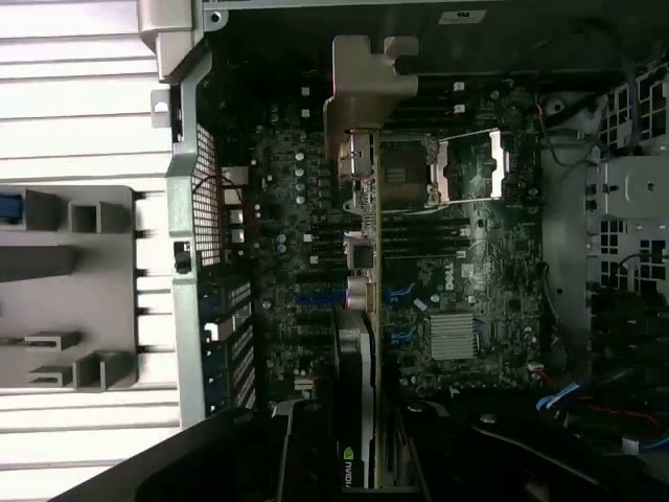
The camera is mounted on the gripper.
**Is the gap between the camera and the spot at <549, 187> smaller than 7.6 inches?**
no

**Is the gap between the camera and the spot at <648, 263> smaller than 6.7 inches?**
no

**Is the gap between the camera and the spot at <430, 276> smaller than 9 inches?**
no

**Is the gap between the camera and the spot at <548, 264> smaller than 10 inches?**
no

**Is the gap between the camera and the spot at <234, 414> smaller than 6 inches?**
yes

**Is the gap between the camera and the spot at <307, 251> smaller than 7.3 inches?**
no

